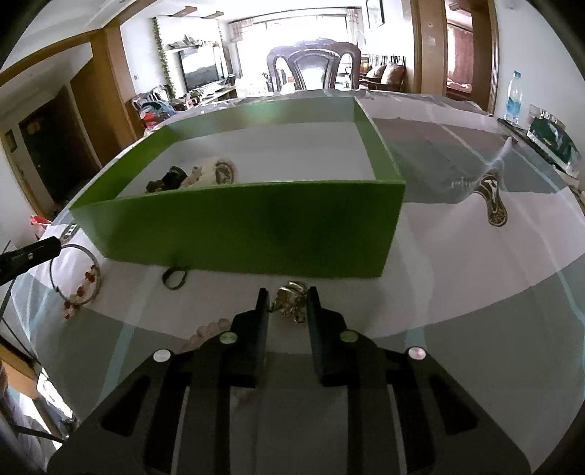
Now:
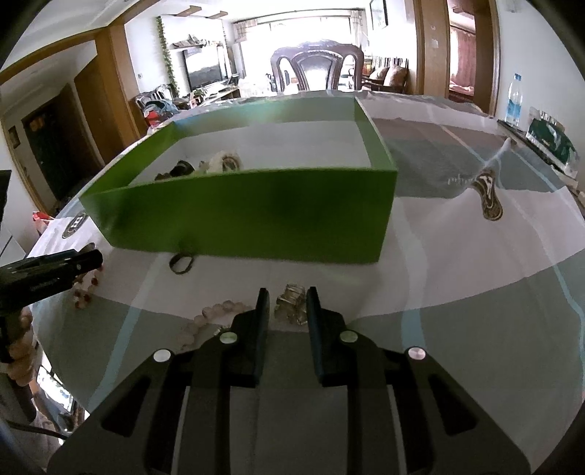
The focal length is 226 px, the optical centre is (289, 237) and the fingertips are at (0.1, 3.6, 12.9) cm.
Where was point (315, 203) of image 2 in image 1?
[315, 219]
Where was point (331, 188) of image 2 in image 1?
[331, 203]
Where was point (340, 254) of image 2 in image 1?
[342, 268]
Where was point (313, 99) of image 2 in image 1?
[310, 100]
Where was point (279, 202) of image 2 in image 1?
[276, 218]
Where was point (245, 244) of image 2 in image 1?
[241, 259]
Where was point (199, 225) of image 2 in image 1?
[191, 240]
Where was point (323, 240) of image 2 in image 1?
[324, 256]
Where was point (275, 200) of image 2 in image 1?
[272, 216]
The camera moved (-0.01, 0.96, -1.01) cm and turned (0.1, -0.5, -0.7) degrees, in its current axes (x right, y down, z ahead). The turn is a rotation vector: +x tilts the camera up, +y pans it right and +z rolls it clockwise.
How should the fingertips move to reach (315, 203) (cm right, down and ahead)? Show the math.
Same point in image 1: (315, 219)
Lens distortion: small
Corrected for the turn = (315, 219) rotated by (-0.1, 0.5, 0.7) degrees = (317, 220)
Parallax in y = 220 − 203 = 17 px
Pixels from centre = 220 − 237 = -17 px
Depth = (focal length × move down − pixels from centre × move ahead) / parallax = (226 × 0.96 − (-17) × (-1.01)) / 17 = (216.96 − 17.17) / 17 = 199.79 / 17 = 11.8 cm
Right of the camera = (x − centre x) × depth / focal length = (315 − 289) × 11.8 / 226 = 1.4 cm
Down from the camera = (y − centre y) × depth / focal length = (203 − 237) × 11.8 / 226 = -1.8 cm
Offset = (right, down, depth) − fingertips = (1.4, -1.8, 11.8) − (0.1, 3.6, 12.9) = (1.3, -5.4, -1.1) cm
Between the fingers? no
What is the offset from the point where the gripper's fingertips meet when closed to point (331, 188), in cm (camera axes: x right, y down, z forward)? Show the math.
Same point in image 1: (331, 203)
Lens distortion: small
Corrected for the turn = (331, 203) rotated by (-0.1, 0.5, 0.7) degrees = (333, 204)
Parallax in y = 204 − 188 = 16 px
Pixels from centre = 204 − 237 = -33 px
Depth = (focal length × move down − pixels from centre × move ahead) / parallax = (226 × 0.96 − (-33) × (-1.01)) / 16 = (216.96 − 33.33) / 16 = 183.63 / 16 = 11.5 cm
Right of the camera = (x − centre x) × depth / focal length = (331 − 289) × 11.5 / 226 = 2.1 cm
Down from the camera = (y − centre y) × depth / focal length = (188 − 237) × 11.5 / 226 = -2.5 cm
Offset = (right, down, depth) − fingertips = (2.1, -2.5, 11.5) − (0.1, 3.6, 12.9) = (2.0, -6.1, -1.4) cm
Between the fingers? no
